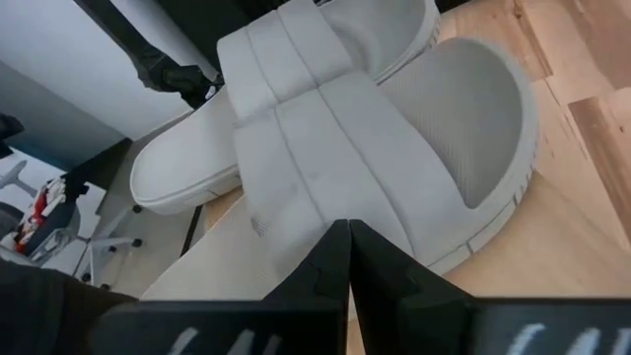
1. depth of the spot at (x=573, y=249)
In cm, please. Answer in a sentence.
The spot at (x=573, y=249) is at a depth of 13.1 cm.
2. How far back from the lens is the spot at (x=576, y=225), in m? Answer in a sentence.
From the viewpoint of this photo, the spot at (x=576, y=225) is 0.134 m away.
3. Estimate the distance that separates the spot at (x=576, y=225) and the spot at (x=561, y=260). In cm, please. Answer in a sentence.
The straight-line distance between the spot at (x=576, y=225) and the spot at (x=561, y=260) is 1.7 cm.
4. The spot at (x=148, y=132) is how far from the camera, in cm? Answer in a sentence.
In camera coordinates, the spot at (x=148, y=132) has a depth of 342.6 cm.
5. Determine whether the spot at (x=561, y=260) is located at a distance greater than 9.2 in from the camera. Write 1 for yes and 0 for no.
0
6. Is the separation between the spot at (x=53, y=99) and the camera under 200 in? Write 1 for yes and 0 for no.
1
